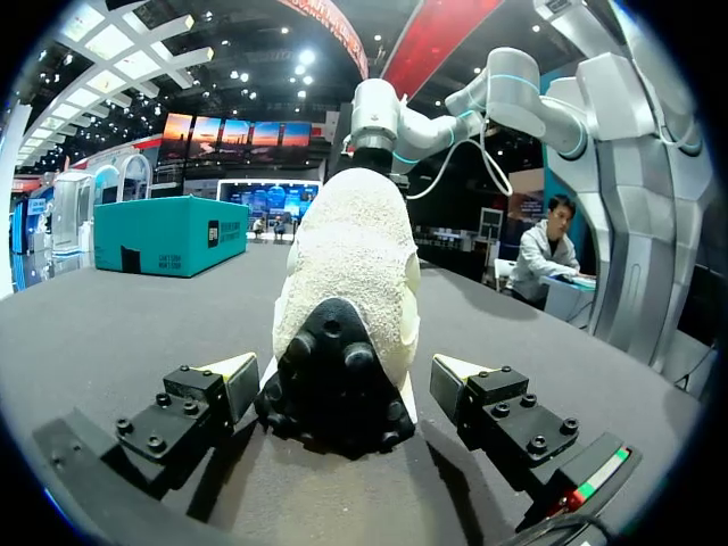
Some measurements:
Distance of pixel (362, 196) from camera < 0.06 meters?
Nope
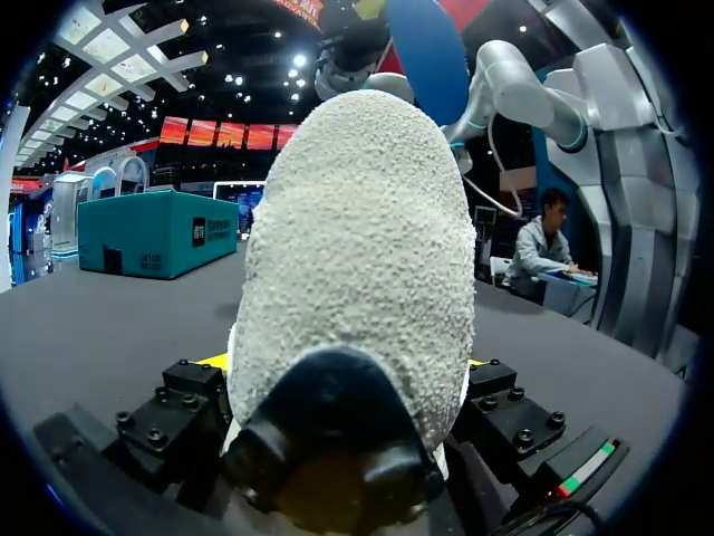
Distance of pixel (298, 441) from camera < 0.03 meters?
Nope
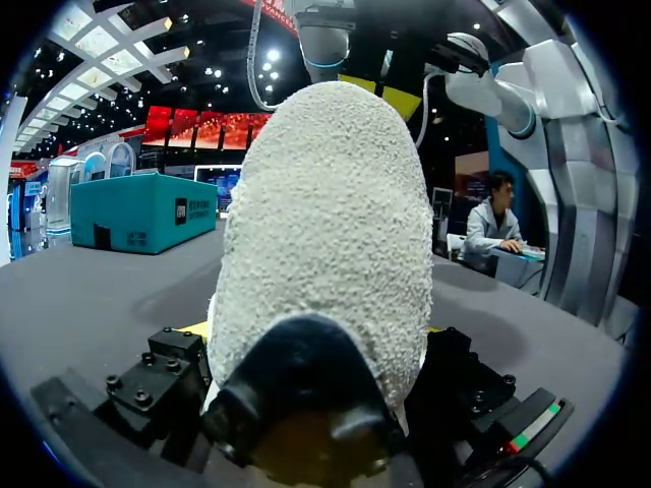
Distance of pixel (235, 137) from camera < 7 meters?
Yep
